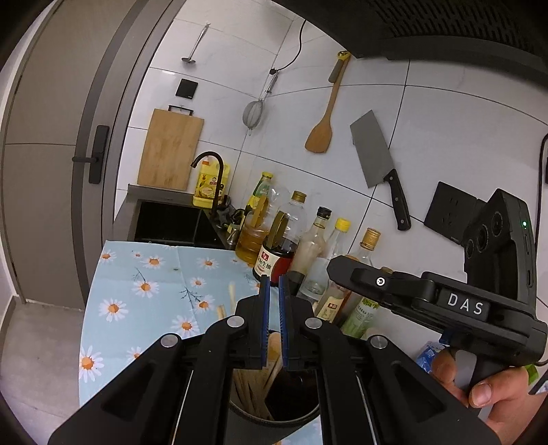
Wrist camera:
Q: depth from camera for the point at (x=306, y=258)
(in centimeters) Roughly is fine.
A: 49 cm
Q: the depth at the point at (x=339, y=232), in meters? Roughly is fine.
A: 0.44 m
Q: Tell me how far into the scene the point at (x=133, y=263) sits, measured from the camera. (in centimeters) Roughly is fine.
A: 43 cm
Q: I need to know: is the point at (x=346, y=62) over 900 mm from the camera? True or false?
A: false
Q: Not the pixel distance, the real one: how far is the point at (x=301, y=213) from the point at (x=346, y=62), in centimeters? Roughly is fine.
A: 50 cm
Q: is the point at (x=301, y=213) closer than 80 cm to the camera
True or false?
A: true
